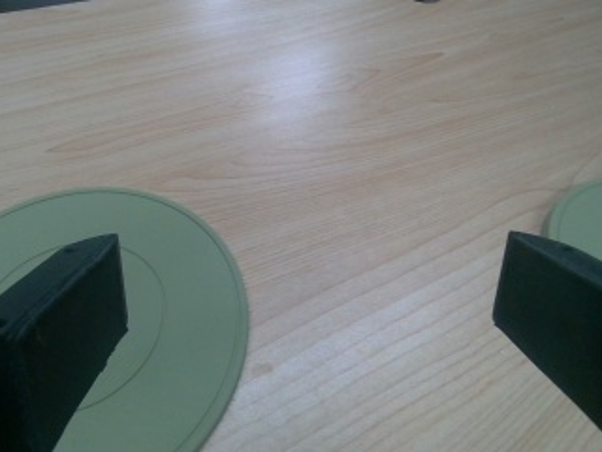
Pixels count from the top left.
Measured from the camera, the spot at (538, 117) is 330 millimetres away.
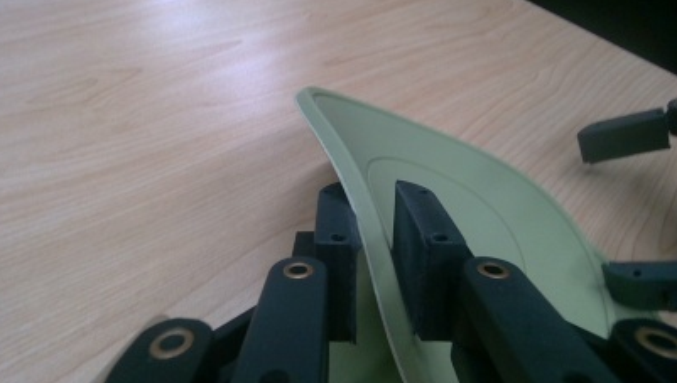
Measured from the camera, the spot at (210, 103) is 213 millimetres away.
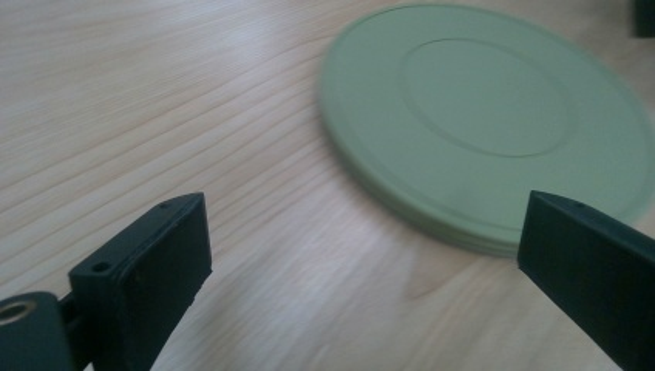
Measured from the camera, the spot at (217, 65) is 175 millimetres away.
